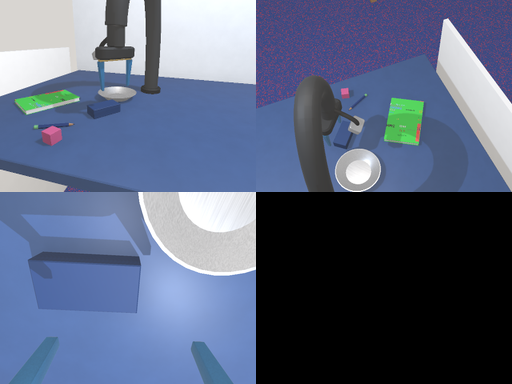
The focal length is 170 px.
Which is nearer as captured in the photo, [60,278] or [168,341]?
[60,278]

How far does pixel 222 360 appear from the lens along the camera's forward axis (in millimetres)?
227

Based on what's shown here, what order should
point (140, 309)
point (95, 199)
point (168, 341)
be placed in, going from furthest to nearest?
point (168, 341) > point (140, 309) > point (95, 199)

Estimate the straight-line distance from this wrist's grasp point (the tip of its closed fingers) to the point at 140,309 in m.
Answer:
0.086

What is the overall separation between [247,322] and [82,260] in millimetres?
201

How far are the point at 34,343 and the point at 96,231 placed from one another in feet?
0.540

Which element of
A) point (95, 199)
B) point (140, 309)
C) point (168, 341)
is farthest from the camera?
point (168, 341)

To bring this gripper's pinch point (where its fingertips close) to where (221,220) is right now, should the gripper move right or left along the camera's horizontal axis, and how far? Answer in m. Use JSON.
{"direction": "right", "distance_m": 0.083}

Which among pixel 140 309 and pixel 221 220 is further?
pixel 140 309

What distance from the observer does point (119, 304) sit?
0.154 meters

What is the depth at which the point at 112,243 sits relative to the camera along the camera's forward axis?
15.8cm

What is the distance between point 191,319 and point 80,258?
5.56 inches

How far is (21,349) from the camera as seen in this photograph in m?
0.218

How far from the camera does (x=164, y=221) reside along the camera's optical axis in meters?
0.134

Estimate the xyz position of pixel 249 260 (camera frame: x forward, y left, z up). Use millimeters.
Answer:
(144, -105, 23)

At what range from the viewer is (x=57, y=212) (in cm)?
14.6

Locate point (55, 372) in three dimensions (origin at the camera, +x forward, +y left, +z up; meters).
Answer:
(0.239, 0.104, -0.122)

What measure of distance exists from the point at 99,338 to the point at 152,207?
0.526ft

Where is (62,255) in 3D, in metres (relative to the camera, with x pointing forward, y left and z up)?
(0.153, 0.061, 0.030)

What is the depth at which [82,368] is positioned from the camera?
23.5cm

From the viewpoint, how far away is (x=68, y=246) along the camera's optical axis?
0.159m

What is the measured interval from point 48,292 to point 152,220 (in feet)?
0.353

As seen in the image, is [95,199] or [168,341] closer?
[95,199]

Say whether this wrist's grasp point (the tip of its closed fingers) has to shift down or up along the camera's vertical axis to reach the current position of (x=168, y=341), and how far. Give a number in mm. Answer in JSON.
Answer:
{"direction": "down", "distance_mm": 33}

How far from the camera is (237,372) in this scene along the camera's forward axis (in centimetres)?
23.8

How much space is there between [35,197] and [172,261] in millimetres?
134

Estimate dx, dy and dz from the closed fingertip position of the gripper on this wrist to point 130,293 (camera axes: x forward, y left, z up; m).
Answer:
(0.041, -0.004, 0.031)
